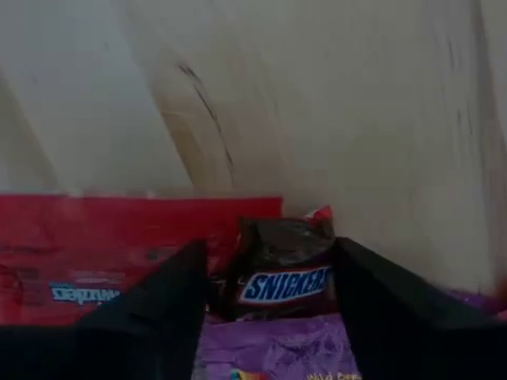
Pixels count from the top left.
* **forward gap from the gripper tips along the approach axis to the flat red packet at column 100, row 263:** 0.01 meters
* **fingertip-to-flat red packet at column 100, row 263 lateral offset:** left by 0.06 meters
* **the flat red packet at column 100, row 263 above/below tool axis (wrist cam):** down by 0.01 meters
